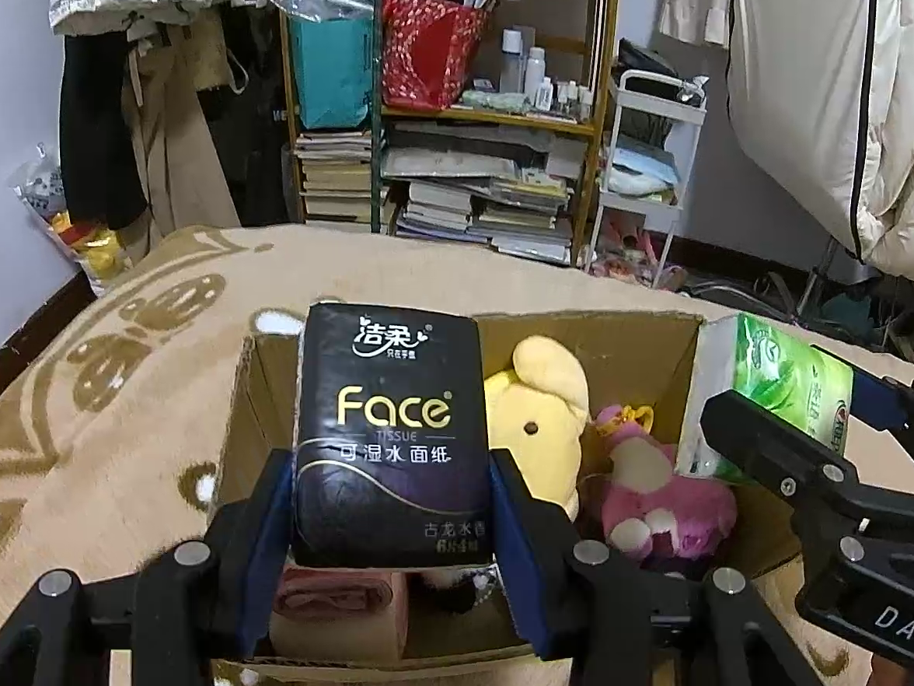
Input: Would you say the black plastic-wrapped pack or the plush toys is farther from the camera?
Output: plush toys
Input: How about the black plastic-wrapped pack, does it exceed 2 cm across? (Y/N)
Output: Y
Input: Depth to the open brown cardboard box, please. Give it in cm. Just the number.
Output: 23.5
